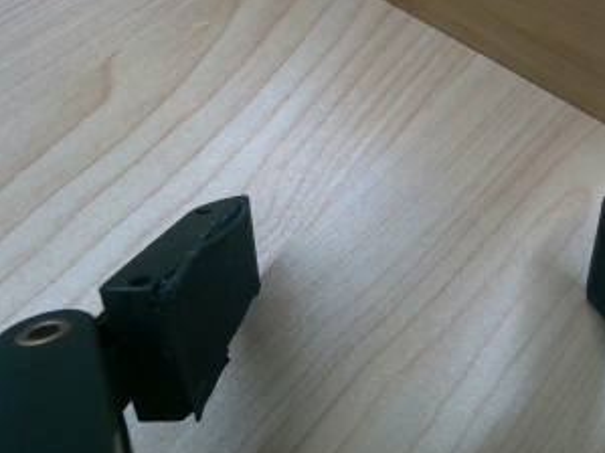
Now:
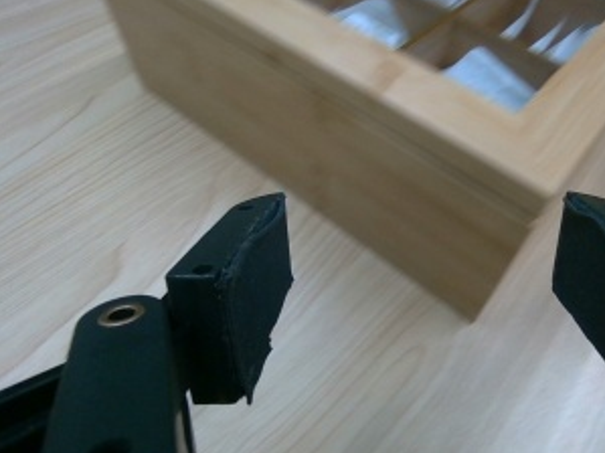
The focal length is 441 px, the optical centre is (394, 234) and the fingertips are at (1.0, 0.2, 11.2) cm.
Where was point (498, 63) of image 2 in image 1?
out of view
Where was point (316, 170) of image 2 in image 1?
out of view
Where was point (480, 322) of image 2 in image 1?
out of view
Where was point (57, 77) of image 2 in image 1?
out of view
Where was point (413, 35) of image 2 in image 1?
out of view
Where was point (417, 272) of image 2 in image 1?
[564, 91]
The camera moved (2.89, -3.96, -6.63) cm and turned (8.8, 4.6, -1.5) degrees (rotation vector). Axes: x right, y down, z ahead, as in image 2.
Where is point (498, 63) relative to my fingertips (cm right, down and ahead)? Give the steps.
Match in image 1: out of view, so can't triangulate
Depth: about 18.8 cm
Right of the camera = (x - centre x) * depth / focal length = (498 - 394) * 18.8 / 441 = 4.4 cm
Down from the camera = (y - centre y) * depth / focal length = (63 - 234) * 18.8 / 441 = -7.3 cm
From the fingertips = (right, down, depth) - fingertips = (4.4, -7.3, 18.8) - (1.0, 0.2, 11.2) = (3.4, -7.5, 7.6) cm
Would the fingertips close on that exact spot? no
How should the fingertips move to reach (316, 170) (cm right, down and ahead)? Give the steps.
Match in image 1: out of view, so can't triangulate
Depth: about 18.8 cm
Right of the camera = (x - centre x) * depth / focal length = (316 - 394) * 18.8 / 441 = -3.3 cm
Down from the camera = (y - centre y) * depth / focal length = (170 - 234) * 18.8 / 441 = -2.7 cm
From the fingertips = (right, down, depth) - fingertips = (-3.3, -2.7, 18.8) - (1.0, 0.2, 11.2) = (-4.3, -2.9, 7.6) cm
Would the fingertips close on that exact spot? no
